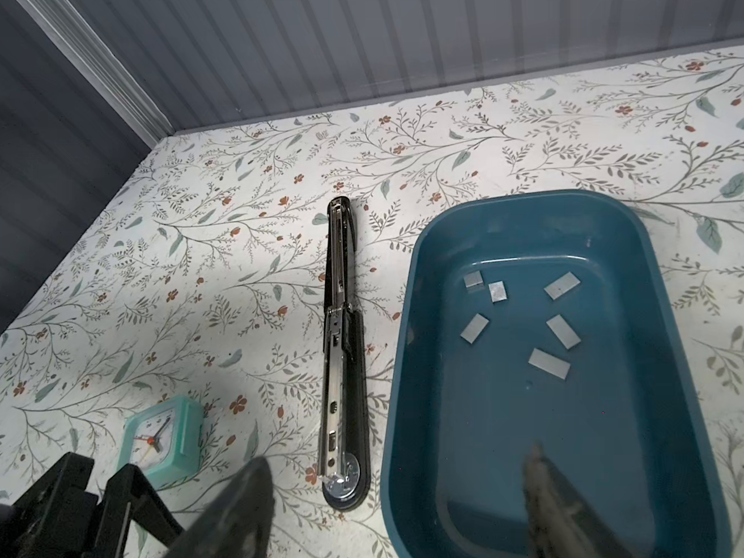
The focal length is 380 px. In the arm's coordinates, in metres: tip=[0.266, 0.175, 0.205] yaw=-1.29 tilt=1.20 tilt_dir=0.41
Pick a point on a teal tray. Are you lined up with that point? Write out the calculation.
Teal tray: pixel (399, 400)
Spot straight below the gripper: (490, 556)
Error right in the picture ≈ -0.039 m
Error up in the picture ≈ 0.074 m
Picture right, in the arm's axes = (cos(yaw), sin(yaw)) = (cos(-1.29), sin(-1.29)) = (0.277, -0.961)
Picture up, in the arm's axes = (-sin(yaw), cos(yaw)) = (0.961, 0.277)
Move = error right · picture right + error up · picture up = -0.039 · (0.277, -0.961) + 0.074 · (0.961, 0.277) = (0.060, 0.058) m
Target = tip + move = (0.266, 0.175) + (0.060, 0.058) = (0.326, 0.233) m
Distance to move = √(0.060² + 0.058²) = 0.083 m
Lined up (within 0.02 m)? 0.083 ≥ 0.02, so no
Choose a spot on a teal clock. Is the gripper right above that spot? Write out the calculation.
Teal clock: pixel (163, 440)
Spot straight below the gripper: (490, 556)
Error right in the picture ≈ -0.263 m
Error up in the picture ≈ 0.083 m
Picture right, in the arm's axes = (cos(yaw), sin(yaw)) = (cos(-1.29), sin(-1.29)) = (0.277, -0.961)
Picture up, in the arm's axes = (-sin(yaw), cos(yaw)) = (0.961, 0.277)
Move = error right · picture right + error up · picture up = -0.263 · (0.277, -0.961) + 0.083 · (0.961, 0.277) = (0.007, 0.276) m
Target = tip + move = (0.266, 0.175) + (0.007, 0.276) = (0.273, 0.451) m
Distance to move = √(0.007² + 0.276²) = 0.276 m
Lined up (within 0.02 m)? 0.276 ≥ 0.02, so no
